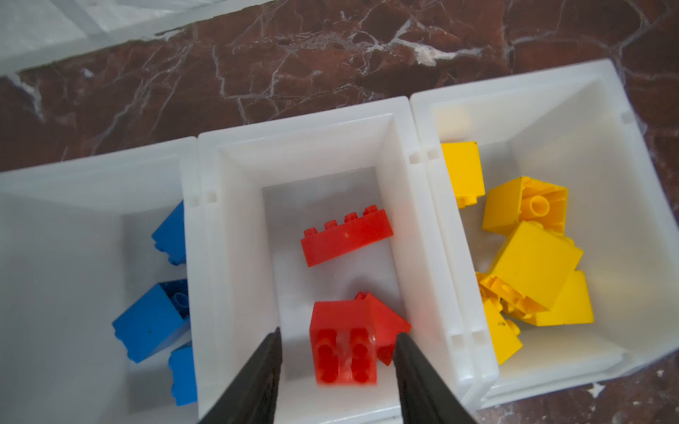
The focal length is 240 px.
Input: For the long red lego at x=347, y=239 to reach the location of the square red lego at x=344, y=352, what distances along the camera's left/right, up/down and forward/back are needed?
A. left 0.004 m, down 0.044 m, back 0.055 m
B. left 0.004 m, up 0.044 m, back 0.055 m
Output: A
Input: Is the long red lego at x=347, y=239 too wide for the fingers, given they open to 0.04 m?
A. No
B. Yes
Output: A
